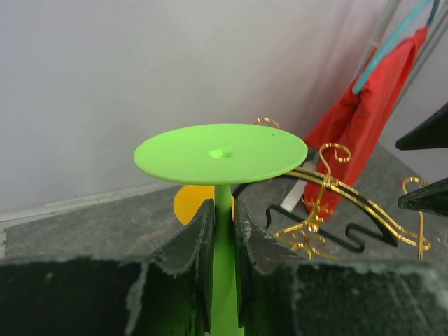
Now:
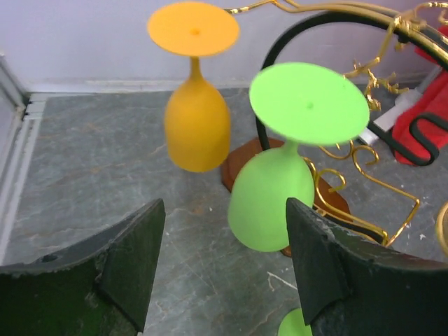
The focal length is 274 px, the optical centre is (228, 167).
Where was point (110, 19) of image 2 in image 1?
[71, 155]
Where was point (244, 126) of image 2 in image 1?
hidden
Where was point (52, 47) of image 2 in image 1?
[14, 183]
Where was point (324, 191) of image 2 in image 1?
hidden
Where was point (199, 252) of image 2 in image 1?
out of view
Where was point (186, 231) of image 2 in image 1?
hidden
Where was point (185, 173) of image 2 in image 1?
hidden
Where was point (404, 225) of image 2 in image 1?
hidden
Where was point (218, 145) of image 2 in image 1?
hidden
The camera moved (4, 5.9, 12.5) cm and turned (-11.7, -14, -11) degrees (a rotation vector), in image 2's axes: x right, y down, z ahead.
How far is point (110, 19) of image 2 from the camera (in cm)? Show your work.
Match in image 1: (71, 155)
Lens distortion: small
With the camera's turn undone = (71, 155) rotated by (11.7, 14, 11) degrees = (156, 80)
Disparity in y = 80 - 19 = 61 px
Pixels from centre = 80 - 167 = -87 px
Depth = (focal length × move down - pixels from centre × move ahead) / disparity = (274 × 5.9 - (-87) × 12.5) / 61 = (1616.6 - (-1087.5)) / 61 = 2704.1 / 61 = 44.3 cm
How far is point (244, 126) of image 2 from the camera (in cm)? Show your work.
Match in image 1: hidden, so can't triangulate
Depth by eye ≈ 51.5 cm
